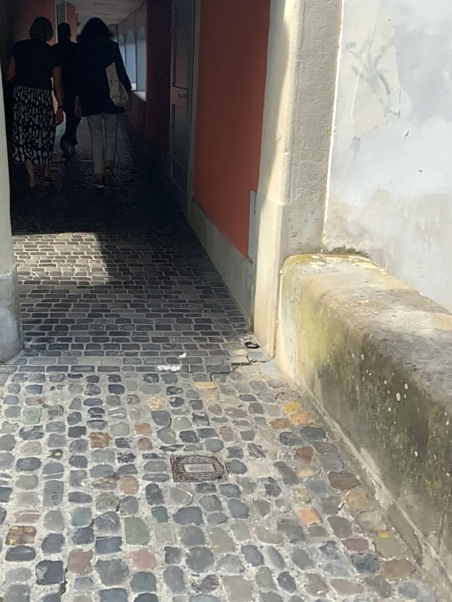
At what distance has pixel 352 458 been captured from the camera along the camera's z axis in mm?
2879

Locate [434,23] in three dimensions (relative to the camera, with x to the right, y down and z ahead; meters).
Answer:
(0.94, -1.25, 3.47)

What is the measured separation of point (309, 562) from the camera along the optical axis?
2.37 meters

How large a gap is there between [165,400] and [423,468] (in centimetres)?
133

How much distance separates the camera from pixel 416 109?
3.57m

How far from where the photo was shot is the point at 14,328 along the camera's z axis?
3.93m

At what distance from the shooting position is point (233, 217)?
4537mm

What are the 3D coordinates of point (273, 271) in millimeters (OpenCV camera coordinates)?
(224, -141, 3648)

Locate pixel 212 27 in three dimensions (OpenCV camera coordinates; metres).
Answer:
(-0.09, -1.76, 4.91)

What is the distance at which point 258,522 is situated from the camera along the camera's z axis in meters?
2.55

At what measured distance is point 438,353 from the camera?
2.47 meters

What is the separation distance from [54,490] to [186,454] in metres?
0.55

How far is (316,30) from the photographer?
3372mm

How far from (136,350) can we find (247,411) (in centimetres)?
79

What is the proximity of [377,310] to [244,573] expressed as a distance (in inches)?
43.3

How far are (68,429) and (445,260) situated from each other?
203cm

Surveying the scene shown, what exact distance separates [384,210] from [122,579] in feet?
7.25

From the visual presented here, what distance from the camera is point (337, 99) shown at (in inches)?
137
